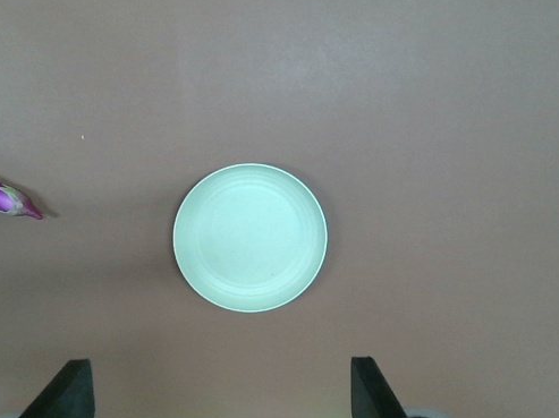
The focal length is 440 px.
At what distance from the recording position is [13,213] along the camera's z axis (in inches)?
23.54

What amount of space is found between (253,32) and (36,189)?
0.386 metres

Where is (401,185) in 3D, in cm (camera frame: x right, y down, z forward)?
(18.0, -3.5, 66.1)

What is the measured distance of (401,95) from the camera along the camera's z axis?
635 millimetres

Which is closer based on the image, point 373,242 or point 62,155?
point 62,155

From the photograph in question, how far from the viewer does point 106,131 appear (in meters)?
0.611

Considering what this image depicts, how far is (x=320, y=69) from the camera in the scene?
0.618m

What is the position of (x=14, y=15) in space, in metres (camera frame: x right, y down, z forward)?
(-0.362, -0.265, 0.570)

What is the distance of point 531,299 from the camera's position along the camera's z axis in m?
0.716

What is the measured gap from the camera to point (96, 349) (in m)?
0.673

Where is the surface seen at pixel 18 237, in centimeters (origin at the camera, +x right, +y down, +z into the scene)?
(-39.0, 4.2, 62.9)

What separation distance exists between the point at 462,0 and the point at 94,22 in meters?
0.506

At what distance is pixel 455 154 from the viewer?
65.9 cm

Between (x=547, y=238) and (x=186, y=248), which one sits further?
(x=547, y=238)

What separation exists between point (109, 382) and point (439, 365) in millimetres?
534

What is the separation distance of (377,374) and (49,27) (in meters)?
0.635

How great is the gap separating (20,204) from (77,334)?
222mm

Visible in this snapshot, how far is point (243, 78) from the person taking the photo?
2.008 feet

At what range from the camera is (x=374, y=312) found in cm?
69.9

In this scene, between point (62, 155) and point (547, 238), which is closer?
point (62, 155)

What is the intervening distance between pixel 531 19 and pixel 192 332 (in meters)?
0.671
